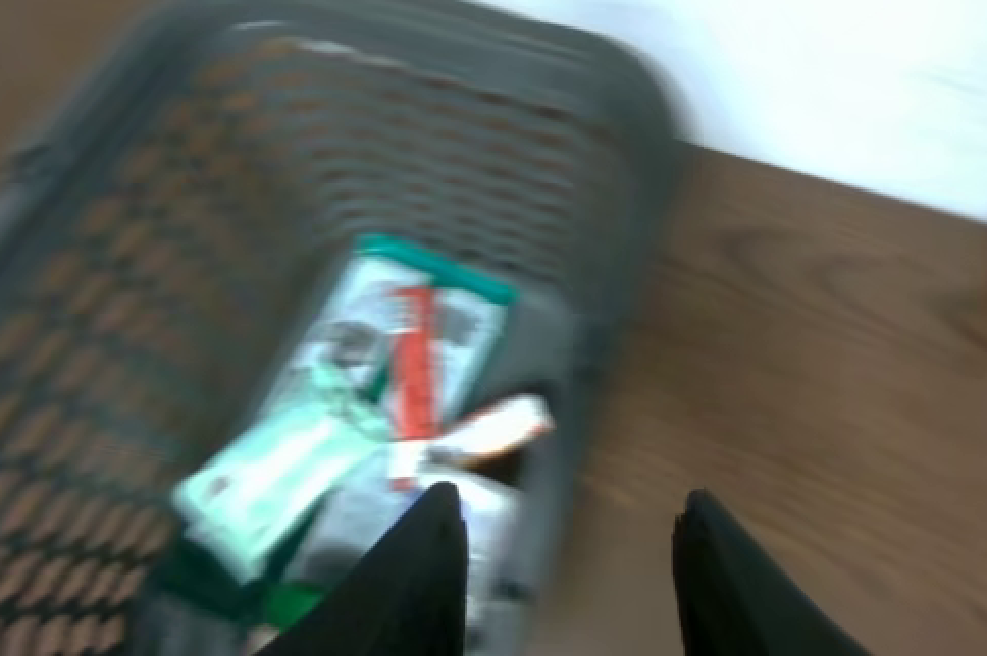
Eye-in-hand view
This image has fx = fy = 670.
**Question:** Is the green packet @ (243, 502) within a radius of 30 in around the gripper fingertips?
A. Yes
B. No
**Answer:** A.

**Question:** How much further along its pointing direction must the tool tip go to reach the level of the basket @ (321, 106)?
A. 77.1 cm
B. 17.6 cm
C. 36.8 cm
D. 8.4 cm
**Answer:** C.

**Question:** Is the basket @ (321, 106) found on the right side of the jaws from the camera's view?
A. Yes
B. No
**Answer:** B.

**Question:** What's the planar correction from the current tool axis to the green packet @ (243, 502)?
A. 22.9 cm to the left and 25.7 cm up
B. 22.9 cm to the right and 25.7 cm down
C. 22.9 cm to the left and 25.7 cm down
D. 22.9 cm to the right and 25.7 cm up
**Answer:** C.

